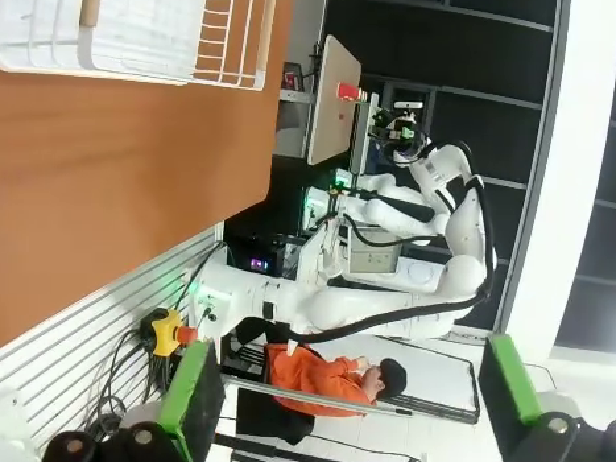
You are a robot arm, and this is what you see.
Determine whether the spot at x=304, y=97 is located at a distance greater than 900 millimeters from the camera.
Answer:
Yes.
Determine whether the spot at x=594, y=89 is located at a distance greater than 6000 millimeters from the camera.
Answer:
No.
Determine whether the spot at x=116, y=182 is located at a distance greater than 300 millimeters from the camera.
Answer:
Yes.
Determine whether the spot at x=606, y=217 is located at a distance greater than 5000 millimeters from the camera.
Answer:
No.
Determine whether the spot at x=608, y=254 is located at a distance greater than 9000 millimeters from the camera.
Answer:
No.
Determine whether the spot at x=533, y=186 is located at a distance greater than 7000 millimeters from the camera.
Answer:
No.
